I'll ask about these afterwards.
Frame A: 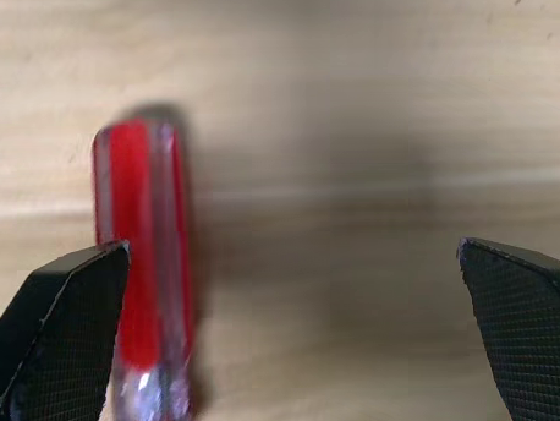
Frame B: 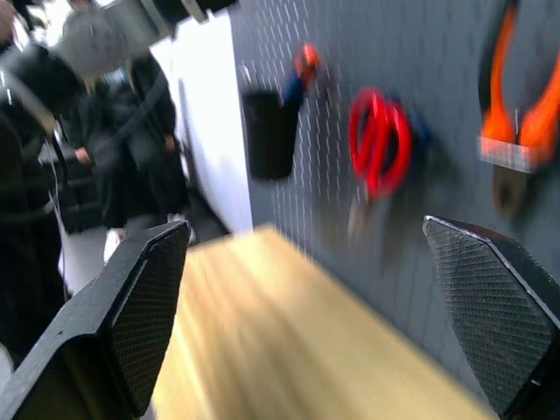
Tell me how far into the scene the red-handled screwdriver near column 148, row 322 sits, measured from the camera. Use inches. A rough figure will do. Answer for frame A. around 5 inches
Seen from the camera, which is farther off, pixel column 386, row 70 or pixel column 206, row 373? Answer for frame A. pixel column 386, row 70
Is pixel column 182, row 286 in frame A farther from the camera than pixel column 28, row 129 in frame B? no
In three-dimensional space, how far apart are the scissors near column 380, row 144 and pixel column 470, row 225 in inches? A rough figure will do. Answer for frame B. around 10 inches
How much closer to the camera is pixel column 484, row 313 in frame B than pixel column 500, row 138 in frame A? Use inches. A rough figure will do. 3 inches
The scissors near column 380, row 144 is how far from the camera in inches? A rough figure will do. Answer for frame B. around 13 inches
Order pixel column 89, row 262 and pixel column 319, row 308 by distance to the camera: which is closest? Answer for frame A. pixel column 89, row 262
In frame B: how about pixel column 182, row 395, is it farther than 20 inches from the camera no
